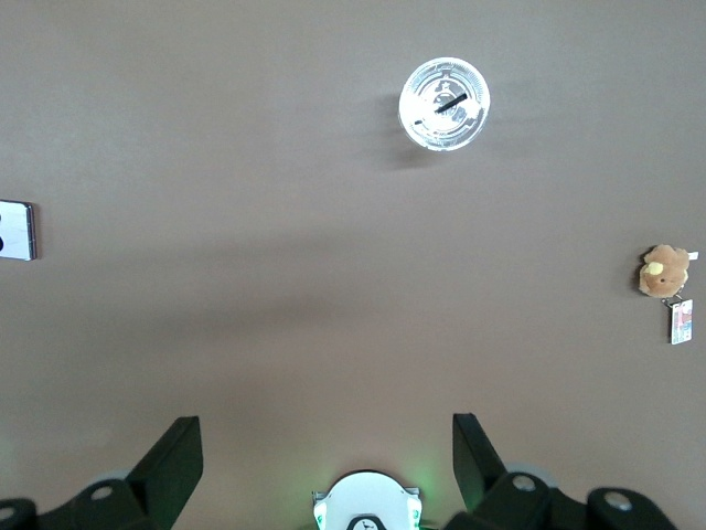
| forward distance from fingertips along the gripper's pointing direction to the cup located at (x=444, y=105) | 320 mm. |
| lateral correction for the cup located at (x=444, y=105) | Right. |
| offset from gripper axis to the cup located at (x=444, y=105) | Right by 109 mm / up by 198 mm. |
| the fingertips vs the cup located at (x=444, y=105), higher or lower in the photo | Lower. |
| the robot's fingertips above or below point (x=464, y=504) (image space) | Above. |
